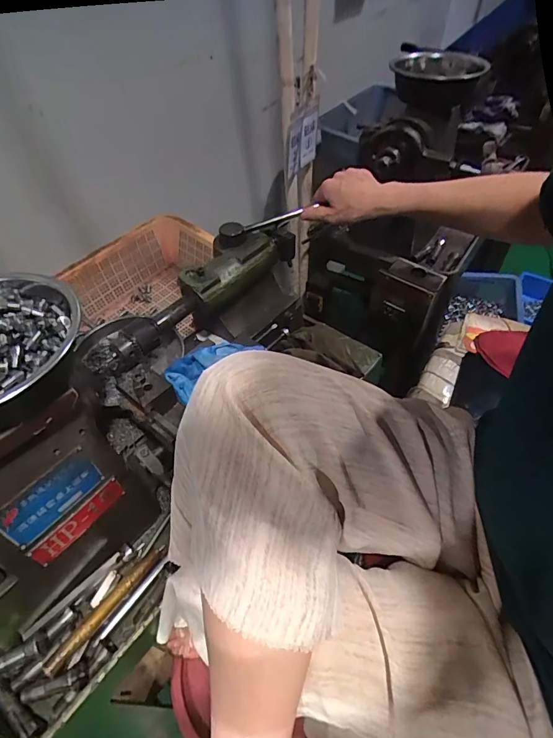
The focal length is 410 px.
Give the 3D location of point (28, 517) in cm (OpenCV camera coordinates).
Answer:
(-24.6, 14.7, 40.6)

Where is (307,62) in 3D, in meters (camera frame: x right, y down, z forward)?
(0.053, -0.518, 0.693)

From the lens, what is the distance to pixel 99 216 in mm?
1107

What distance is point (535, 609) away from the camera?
25.7cm

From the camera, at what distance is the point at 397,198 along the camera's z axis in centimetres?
48.5

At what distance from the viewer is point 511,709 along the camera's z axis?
11.67 inches

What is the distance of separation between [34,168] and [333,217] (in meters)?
0.657

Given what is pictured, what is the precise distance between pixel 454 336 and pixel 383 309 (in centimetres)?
19.9

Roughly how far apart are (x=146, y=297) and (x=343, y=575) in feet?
2.100

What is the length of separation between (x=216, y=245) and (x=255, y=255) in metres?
0.056

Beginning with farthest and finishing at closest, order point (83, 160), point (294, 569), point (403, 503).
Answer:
point (83, 160) → point (403, 503) → point (294, 569)

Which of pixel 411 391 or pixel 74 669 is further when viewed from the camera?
pixel 411 391

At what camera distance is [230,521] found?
32.2 cm

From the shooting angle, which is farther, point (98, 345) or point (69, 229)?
point (69, 229)

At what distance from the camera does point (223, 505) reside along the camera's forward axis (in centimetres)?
32.4

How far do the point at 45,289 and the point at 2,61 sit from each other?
0.375m

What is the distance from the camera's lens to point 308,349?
664mm

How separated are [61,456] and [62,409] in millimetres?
64

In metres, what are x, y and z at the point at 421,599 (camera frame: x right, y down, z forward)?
(0.131, 0.208, 0.369)

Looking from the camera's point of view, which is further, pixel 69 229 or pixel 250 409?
pixel 69 229

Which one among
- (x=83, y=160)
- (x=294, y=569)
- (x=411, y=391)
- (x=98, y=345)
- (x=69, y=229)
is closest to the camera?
(x=294, y=569)

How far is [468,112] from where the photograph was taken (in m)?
0.940

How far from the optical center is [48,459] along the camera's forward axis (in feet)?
1.323
